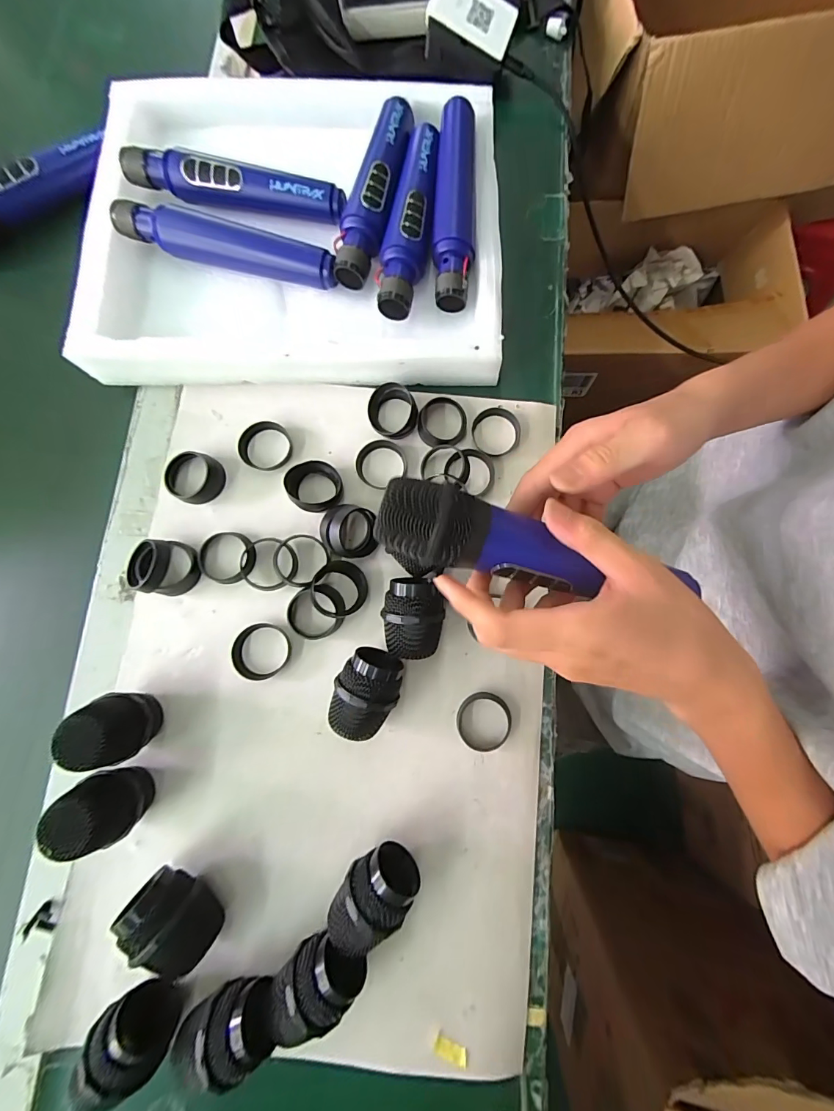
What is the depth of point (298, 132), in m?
0.362
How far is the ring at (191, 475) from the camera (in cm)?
36.4
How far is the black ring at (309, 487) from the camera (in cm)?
36.2
